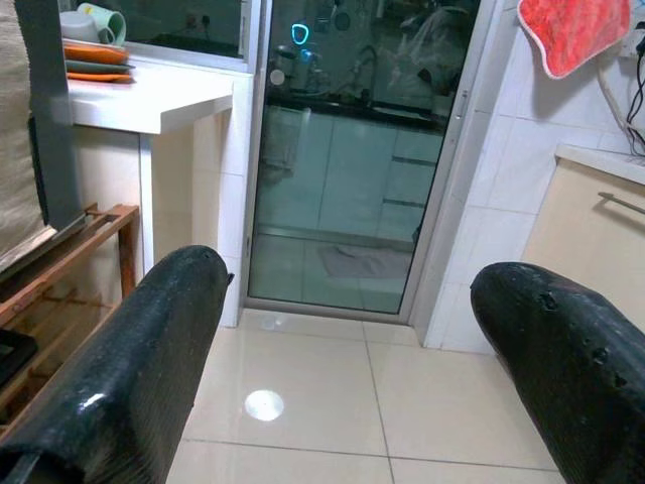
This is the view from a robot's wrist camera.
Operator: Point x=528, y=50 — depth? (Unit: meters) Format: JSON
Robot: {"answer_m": 0.935}
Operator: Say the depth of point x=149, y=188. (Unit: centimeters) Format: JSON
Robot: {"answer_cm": 64.6}
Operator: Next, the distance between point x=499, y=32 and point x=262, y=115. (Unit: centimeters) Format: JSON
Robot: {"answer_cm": 63.4}
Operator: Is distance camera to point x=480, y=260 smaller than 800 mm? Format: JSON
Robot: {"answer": false}
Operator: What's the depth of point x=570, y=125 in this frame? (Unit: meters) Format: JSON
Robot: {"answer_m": 0.975}
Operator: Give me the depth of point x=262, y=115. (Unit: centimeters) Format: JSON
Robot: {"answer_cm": 114.7}
